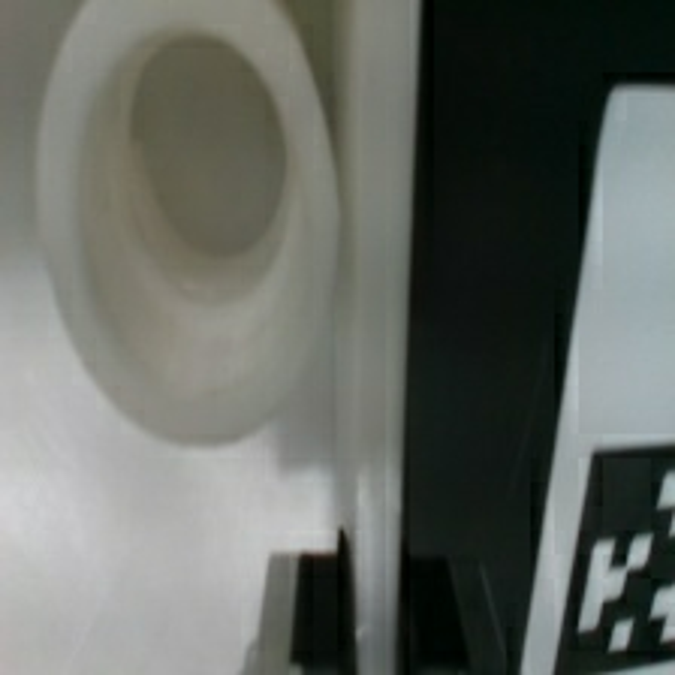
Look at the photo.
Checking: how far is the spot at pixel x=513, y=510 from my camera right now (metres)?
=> approx. 0.122 metres
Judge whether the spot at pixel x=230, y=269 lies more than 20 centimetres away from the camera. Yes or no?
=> no
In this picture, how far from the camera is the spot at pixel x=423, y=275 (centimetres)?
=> approx. 10.1 centimetres
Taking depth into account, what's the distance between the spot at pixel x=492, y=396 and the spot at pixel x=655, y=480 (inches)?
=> approx. 2.1 inches
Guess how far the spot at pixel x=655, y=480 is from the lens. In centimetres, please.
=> approx. 12.8 centimetres
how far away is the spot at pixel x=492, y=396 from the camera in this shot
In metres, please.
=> approx. 0.112 metres
